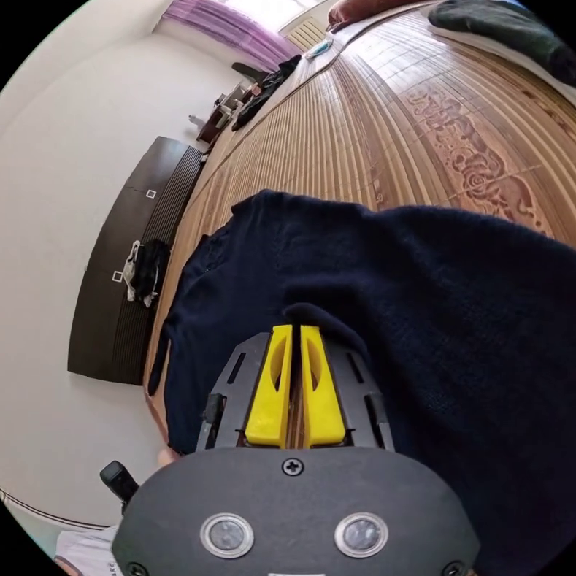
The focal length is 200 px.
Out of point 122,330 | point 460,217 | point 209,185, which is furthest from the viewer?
point 122,330

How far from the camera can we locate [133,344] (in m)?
1.326

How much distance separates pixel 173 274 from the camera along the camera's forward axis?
0.936 meters

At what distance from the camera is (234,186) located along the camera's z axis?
0.570 metres

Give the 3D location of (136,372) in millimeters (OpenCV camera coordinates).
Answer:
(-1223, 646, 1287)

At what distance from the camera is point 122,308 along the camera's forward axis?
132.3 cm

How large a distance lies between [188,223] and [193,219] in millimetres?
92

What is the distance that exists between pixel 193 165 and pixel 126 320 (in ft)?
5.561

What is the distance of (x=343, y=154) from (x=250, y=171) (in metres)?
0.337

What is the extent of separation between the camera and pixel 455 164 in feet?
0.354

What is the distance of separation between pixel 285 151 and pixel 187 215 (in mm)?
927

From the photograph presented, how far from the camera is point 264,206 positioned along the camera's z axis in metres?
0.329

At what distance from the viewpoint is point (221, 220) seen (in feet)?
1.825

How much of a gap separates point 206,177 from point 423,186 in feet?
4.186

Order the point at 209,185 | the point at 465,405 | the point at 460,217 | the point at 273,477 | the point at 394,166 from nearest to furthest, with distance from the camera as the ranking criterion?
the point at 273,477 < the point at 465,405 < the point at 460,217 < the point at 394,166 < the point at 209,185

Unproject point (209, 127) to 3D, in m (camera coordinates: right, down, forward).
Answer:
(-0.921, -1.878, 1.892)

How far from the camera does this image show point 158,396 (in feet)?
2.255

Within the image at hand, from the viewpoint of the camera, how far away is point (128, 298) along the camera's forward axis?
1.231 meters

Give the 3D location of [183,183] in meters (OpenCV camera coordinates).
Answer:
(-1.069, -1.076, 1.811)

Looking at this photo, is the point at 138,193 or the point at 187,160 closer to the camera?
the point at 138,193

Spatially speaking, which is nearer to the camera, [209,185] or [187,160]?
[209,185]

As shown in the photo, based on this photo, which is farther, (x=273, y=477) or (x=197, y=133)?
(x=197, y=133)

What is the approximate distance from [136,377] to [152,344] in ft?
2.216
